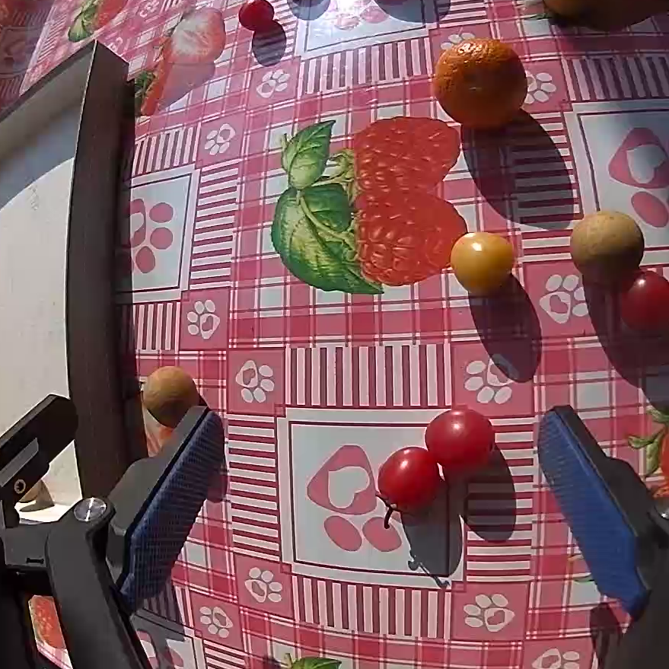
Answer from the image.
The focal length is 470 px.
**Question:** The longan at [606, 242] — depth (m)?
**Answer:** 0.144m

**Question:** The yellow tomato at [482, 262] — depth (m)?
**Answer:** 0.158m

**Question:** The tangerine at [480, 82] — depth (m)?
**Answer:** 0.161m

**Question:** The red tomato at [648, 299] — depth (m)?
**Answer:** 0.140m

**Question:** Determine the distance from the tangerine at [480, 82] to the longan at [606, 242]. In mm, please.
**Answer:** 74mm

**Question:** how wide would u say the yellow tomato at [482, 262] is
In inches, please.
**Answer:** 0.9in

